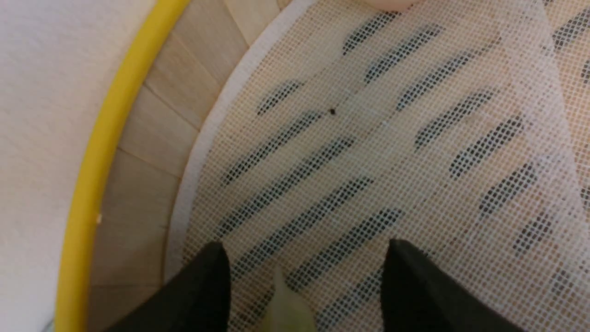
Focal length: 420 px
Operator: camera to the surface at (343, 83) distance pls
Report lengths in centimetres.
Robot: 14.4 centimetres
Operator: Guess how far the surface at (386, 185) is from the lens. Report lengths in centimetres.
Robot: 13.2 centimetres
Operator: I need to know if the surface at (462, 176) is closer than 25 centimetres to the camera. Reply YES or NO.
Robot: YES
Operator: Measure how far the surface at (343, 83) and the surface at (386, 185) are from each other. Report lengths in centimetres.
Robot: 3.9 centimetres
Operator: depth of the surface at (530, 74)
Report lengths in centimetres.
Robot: 13.3 centimetres
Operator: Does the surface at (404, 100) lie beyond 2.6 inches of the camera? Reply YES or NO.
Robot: YES
